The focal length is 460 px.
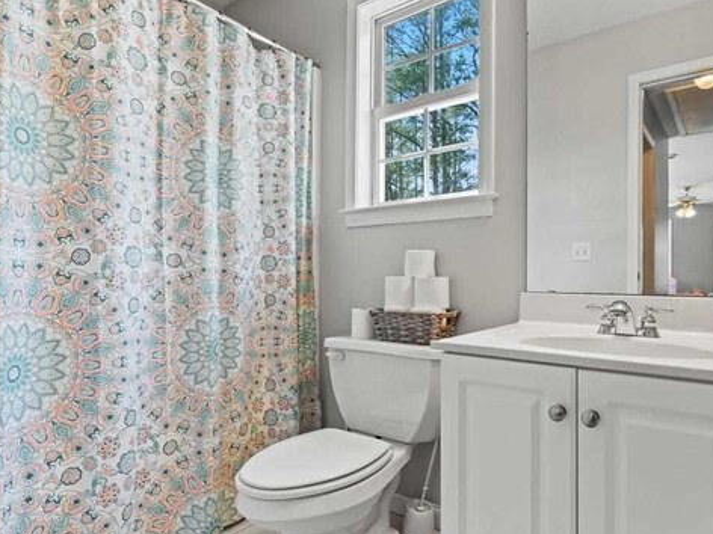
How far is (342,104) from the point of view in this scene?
2.13m

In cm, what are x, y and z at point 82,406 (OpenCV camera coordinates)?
(-81, 42, 145)

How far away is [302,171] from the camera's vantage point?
209 centimetres

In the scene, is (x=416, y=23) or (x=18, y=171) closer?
(x=18, y=171)

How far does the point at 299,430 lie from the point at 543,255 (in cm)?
128

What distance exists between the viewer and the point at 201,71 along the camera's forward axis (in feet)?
5.78

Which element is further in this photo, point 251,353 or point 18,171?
point 251,353

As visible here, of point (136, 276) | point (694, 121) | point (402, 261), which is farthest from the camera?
point (402, 261)

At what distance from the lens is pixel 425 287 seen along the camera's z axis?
169cm

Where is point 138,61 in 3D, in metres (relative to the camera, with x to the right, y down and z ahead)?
(-0.70, -0.67, 1.60)

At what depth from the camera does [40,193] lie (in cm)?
141

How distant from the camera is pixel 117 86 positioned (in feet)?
5.05

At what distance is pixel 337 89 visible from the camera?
2.15m

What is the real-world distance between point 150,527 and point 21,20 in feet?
5.19

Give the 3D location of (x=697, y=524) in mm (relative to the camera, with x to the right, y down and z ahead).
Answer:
(616, 466, 774)

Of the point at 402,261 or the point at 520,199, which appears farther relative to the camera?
the point at 402,261

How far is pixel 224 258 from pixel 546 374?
1.27 meters

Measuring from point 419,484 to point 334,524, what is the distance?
64cm

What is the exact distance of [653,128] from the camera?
1.36 m

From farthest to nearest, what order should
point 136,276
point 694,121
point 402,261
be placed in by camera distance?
point 402,261 > point 136,276 > point 694,121

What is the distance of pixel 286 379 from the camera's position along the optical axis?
198 cm

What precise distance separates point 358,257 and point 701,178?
127cm

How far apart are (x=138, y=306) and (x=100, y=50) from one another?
79 cm
